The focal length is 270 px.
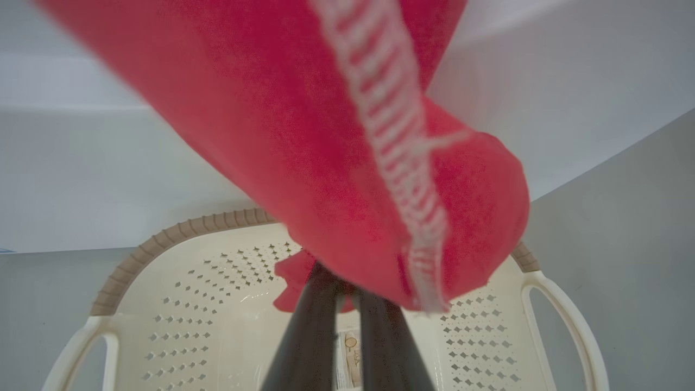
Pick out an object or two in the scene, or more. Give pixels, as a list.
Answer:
- clothes (304,136)

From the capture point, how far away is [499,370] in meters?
0.179

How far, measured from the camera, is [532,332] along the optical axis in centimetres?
16.3

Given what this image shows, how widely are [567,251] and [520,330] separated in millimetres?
298

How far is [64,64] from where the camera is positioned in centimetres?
9.3

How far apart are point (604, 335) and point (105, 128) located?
55.8 cm

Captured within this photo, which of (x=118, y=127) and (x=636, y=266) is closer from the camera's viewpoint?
(x=118, y=127)

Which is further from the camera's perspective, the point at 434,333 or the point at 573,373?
the point at 573,373

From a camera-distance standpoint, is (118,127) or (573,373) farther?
(573,373)

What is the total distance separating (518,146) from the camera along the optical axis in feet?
0.573

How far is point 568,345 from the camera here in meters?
0.326

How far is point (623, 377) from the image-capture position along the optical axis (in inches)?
12.71

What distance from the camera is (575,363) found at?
0.319m

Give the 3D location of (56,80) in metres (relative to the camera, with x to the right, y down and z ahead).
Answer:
(-0.111, -0.043, 0.095)

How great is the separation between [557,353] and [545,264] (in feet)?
0.362

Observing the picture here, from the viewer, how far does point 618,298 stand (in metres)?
0.367

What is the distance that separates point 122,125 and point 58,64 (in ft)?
0.100

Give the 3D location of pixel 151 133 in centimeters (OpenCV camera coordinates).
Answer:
(-9.4, -2.7, 12.5)
